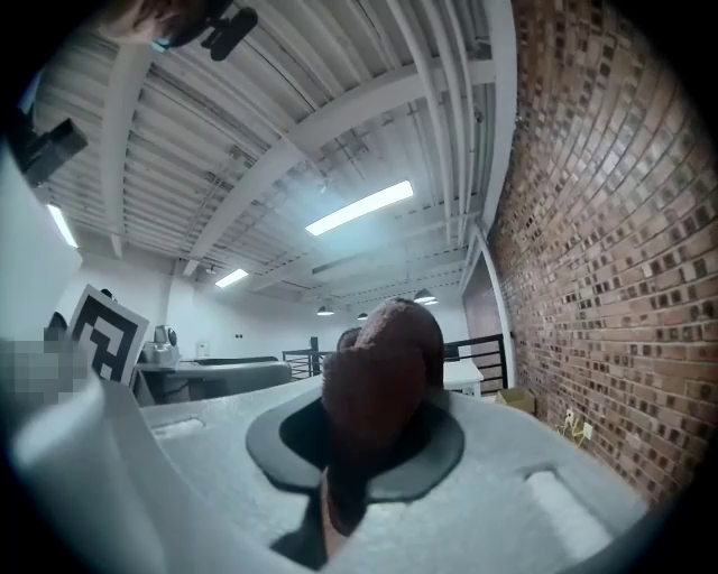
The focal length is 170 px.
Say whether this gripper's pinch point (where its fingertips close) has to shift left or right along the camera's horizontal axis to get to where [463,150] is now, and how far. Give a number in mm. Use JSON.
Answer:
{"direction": "right", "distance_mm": 891}

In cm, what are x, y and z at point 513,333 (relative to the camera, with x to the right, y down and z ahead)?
(200.5, 57.3, 176.3)

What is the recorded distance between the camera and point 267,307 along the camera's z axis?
191.60 inches

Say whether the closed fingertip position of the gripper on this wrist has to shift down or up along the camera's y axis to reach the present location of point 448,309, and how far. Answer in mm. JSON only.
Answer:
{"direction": "down", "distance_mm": 758}

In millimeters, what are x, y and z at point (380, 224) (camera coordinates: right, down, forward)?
(338, -1098, 2743)

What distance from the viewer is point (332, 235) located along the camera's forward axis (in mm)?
2966

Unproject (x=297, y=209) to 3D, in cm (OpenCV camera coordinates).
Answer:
(-89.8, -115.8, 221.7)

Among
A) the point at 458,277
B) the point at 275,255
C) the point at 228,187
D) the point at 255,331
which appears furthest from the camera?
the point at 458,277

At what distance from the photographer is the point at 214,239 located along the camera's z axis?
6.452 ft

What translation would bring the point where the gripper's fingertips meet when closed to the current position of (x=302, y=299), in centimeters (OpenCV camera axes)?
(-207.2, 29.9, 576.6)

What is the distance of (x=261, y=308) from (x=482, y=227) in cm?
561.7

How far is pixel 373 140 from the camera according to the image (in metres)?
1.360

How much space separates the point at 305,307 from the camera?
6.083 meters

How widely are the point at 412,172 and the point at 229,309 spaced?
4.947 metres

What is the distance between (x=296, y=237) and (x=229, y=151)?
1.776 metres

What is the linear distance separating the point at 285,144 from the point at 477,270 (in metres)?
3.888

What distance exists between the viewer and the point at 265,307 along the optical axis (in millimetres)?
4798

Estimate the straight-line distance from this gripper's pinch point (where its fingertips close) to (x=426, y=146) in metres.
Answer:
2.163

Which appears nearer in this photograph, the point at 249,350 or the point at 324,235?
the point at 324,235

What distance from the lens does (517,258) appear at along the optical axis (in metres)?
1.371

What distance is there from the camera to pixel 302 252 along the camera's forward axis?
3433 mm

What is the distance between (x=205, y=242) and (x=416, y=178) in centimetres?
308.9

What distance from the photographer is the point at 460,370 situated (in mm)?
1430

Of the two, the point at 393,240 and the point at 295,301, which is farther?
the point at 295,301

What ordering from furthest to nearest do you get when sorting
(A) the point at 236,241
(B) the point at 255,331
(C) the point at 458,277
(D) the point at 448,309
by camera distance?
(D) the point at 448,309 → (C) the point at 458,277 → (B) the point at 255,331 → (A) the point at 236,241

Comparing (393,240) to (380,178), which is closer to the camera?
(380,178)

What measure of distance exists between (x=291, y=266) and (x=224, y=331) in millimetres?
2464
